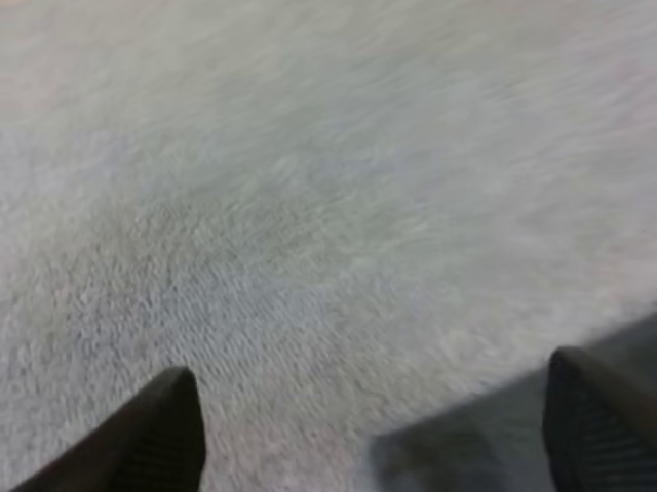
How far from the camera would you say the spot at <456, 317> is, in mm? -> 234
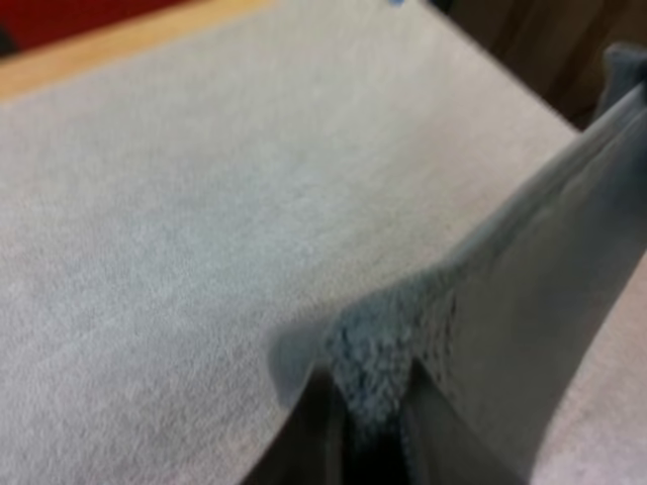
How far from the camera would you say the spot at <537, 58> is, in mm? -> 1313
